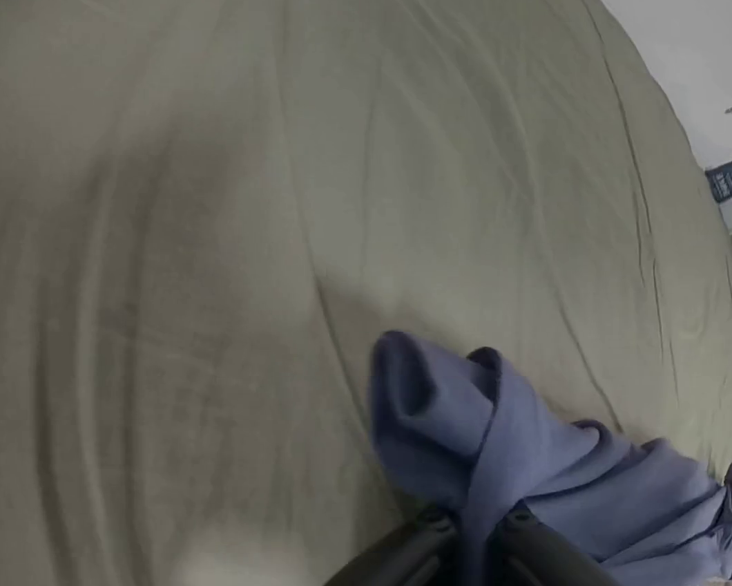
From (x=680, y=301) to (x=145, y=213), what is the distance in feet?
1.606

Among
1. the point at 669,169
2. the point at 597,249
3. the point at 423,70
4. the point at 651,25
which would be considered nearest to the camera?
the point at 423,70

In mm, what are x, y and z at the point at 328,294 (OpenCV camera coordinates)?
(-13, 0, 130)

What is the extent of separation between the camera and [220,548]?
92 millimetres

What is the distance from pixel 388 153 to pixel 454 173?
0.037 m

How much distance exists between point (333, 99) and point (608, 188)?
0.253m

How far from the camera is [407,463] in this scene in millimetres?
109

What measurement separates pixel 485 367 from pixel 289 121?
0.112 meters

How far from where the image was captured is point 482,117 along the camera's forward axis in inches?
7.83

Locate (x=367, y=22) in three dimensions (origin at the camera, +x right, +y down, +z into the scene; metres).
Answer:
(-0.009, -0.134, 0.169)

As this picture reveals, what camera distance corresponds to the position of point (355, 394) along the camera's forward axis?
126 mm

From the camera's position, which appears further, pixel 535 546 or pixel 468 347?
pixel 468 347

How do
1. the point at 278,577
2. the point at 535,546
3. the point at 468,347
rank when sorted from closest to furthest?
the point at 535,546, the point at 278,577, the point at 468,347

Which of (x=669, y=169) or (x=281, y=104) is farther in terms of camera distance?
(x=669, y=169)

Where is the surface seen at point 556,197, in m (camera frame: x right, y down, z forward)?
(0.117, -0.063, 0.223)

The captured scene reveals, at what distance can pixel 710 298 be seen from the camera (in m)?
0.474

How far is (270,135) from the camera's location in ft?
0.432

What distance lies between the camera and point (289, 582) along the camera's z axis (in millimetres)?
97

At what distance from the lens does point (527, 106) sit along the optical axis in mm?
232

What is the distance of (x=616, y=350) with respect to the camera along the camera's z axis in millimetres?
227

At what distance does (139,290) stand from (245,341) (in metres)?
0.035

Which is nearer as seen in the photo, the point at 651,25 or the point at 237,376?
the point at 237,376

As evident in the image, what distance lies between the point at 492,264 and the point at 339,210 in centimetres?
7.8
